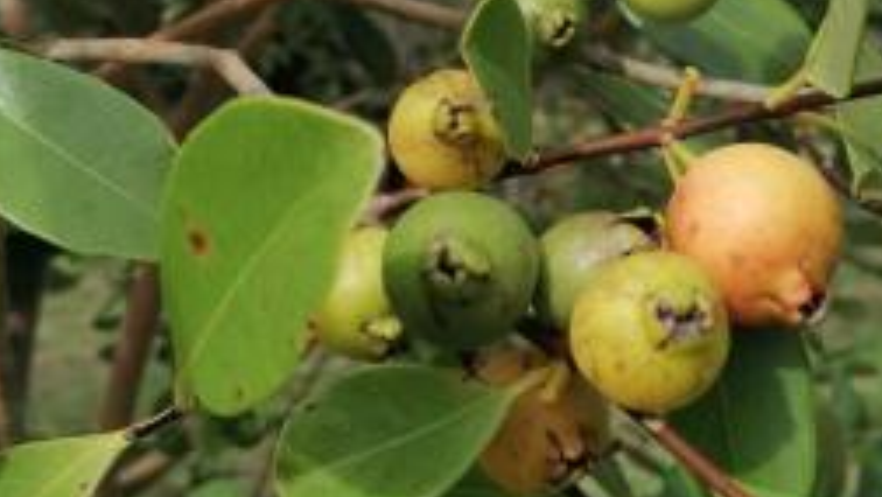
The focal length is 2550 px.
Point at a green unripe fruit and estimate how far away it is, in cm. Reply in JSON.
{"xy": [649, 334], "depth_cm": 41.7}
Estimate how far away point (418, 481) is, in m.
0.426
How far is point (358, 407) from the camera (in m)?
0.434
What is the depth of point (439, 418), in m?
0.433
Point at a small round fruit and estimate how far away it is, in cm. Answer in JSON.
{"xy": [761, 232], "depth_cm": 43.6}
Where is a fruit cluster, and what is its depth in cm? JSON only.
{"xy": [589, 260], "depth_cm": 45.2}
